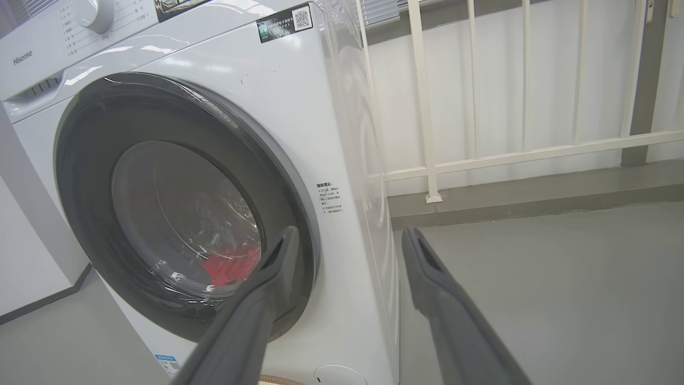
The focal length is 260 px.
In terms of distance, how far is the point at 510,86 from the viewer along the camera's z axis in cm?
110.5

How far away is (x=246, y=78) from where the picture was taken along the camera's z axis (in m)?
0.329

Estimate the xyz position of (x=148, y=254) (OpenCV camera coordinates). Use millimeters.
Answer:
(-383, 85, 517)

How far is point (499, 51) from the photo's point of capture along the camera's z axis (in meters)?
1.065

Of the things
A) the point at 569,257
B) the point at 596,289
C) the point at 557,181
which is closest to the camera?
the point at 596,289

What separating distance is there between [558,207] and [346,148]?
44.54 inches

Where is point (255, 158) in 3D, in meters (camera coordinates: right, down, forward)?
(-0.103, -0.065, 0.317)

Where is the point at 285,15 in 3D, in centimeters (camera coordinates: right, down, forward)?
(-6.2, -22.2, 29.4)

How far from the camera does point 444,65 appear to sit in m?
1.130

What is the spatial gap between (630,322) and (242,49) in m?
0.961

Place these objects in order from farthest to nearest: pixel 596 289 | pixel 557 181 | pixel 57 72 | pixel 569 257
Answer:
pixel 557 181 > pixel 569 257 > pixel 596 289 > pixel 57 72

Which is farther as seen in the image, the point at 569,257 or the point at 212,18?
the point at 569,257

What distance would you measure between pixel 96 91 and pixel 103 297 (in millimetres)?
1428

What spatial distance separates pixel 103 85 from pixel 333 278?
414 mm

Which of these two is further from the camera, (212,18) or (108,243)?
(108,243)

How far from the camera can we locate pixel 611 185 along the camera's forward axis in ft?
3.371

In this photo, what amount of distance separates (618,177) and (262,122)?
149.5cm

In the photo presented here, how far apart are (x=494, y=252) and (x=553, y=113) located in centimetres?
69.6

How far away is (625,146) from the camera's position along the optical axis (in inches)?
41.13

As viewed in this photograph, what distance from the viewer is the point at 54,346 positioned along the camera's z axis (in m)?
1.002

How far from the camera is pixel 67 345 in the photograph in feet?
3.256

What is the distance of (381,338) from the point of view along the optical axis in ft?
1.512

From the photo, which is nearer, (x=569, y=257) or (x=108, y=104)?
(x=108, y=104)
